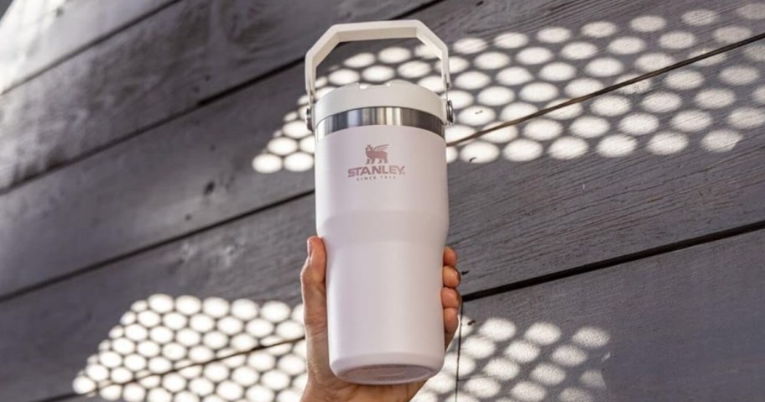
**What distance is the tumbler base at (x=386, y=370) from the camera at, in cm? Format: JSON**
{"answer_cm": 106.2}

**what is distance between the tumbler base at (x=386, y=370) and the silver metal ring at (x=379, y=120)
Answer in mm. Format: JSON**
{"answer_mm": 170}

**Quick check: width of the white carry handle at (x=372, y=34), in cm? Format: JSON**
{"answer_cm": 10.0}

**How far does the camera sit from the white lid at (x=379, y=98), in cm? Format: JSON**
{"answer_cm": 108.3}

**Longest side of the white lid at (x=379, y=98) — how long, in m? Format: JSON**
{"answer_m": 0.086}

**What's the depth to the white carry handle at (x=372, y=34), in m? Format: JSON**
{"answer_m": 1.163}

